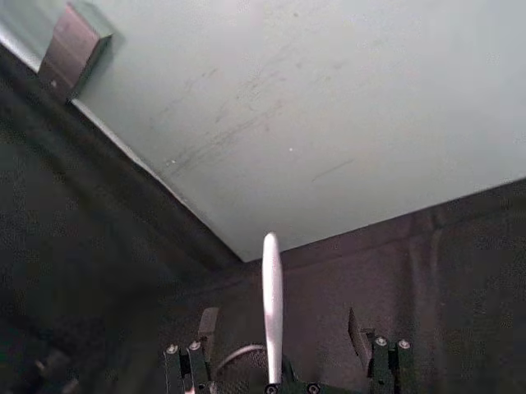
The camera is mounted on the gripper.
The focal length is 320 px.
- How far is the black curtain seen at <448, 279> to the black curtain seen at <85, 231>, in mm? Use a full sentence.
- The straight-line distance between the black curtain seen at <448, 279> and the black curtain seen at <85, 231> is 879 millimetres.
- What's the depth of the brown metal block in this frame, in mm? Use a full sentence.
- The distance between the camera and the brown metal block comes out to 685 millimetres.
